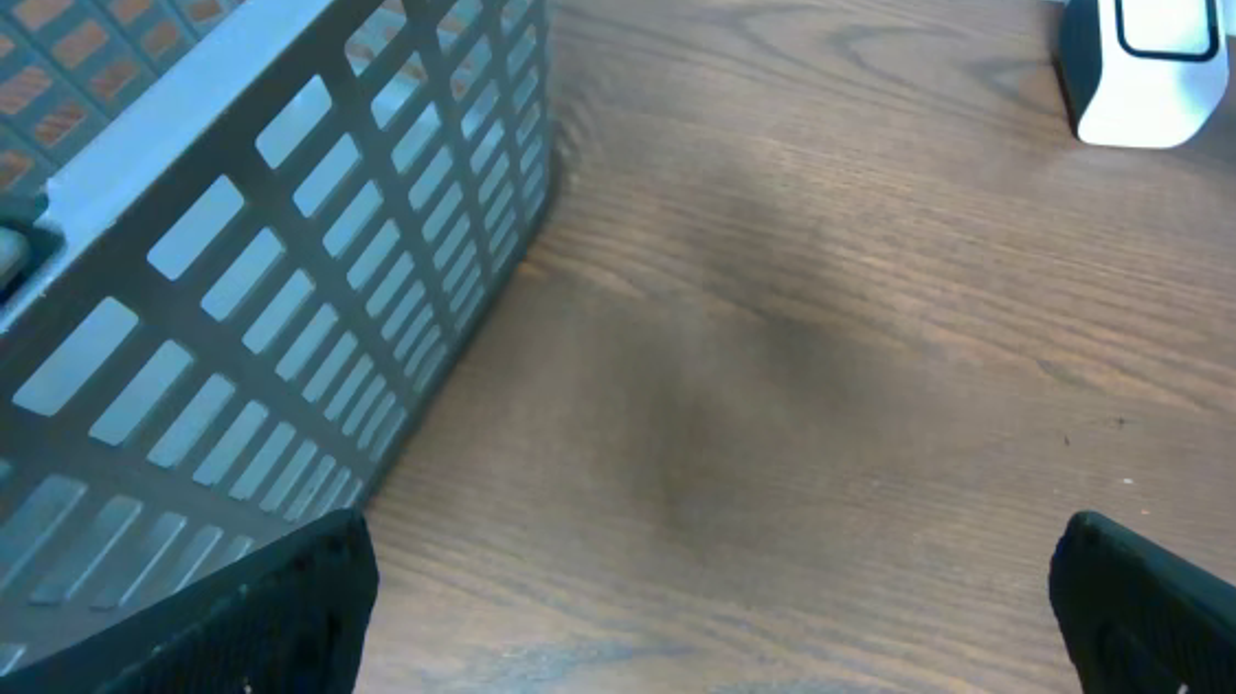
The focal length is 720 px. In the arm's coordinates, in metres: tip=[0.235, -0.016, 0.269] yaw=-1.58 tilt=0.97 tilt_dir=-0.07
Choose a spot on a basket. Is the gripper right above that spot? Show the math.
Basket: pixel (295, 211)
Going straight down, the gripper lands at: (651, 654)
Error right in the image ≈ -0.107 m
Error up in the image ≈ 0.099 m
Image right, in the arm's axes = (cos(yaw), sin(yaw)) = (cos(-1.58), sin(-1.58)) = (-0.009, -1.000)
Image up, in the arm's axes = (-sin(yaw), cos(yaw)) = (1.000, -0.009)
Move = error right × image right + error up × image up = -0.107 × (-0.009, -1.000) + 0.099 × (1.000, -0.009) = (0.100, 0.106) m
Target = tip + move = (0.235, -0.016) + (0.100, 0.106) = (0.335, 0.090) m
Distance to move = √(0.100² + 0.106²) = 0.146 m
Lined up (within 0.02 m)? 0.146 ≥ 0.02, so no
